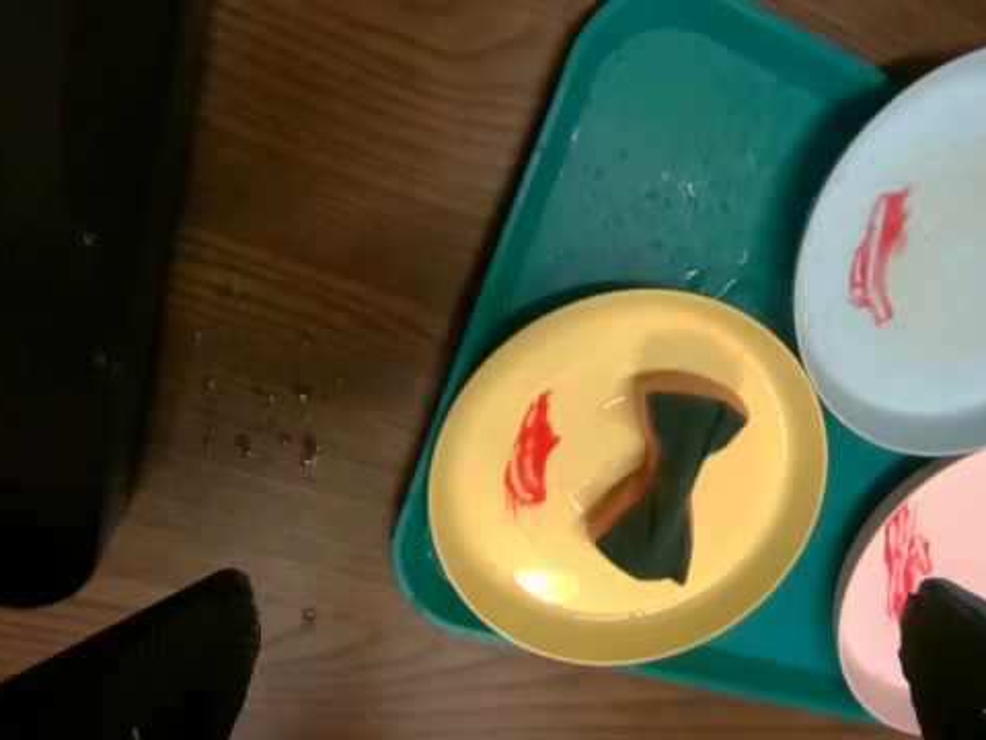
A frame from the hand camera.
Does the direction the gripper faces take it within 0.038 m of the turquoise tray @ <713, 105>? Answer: No
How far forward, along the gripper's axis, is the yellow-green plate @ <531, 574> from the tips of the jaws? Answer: Around 7.0 in
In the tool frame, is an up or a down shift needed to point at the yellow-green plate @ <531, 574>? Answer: Down
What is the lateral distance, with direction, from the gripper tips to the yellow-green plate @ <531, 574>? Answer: Left by 0.9 in
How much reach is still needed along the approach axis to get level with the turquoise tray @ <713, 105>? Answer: Around 9.2 in
